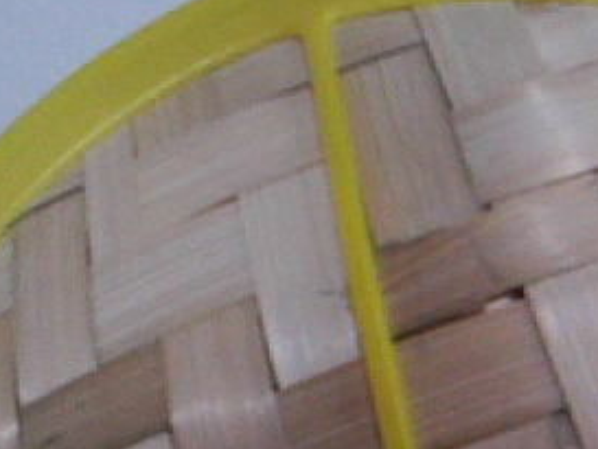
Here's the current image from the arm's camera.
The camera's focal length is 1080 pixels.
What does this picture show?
It shows a close-up of a woven surface of flat, pale strips with a curved yellow rim and a thin yellow bar across it.

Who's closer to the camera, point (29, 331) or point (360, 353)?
point (360, 353)

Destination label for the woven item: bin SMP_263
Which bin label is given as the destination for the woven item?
Bin SMP_263

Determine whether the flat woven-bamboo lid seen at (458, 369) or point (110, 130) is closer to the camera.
flat woven-bamboo lid seen at (458, 369)

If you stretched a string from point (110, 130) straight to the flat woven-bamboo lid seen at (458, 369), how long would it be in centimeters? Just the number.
6.8

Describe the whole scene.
A woven surface of tan and pale brown strips fills most of the view. A glossy yellow band curves along its upper left edge, and a narrow yellow bar runs down from it over the weave. A plain pale bluish-grey area shows in the upper left corner.

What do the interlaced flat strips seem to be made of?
They seem to be made of bamboo or a similar wood-like material.

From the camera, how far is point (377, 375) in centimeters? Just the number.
13.1

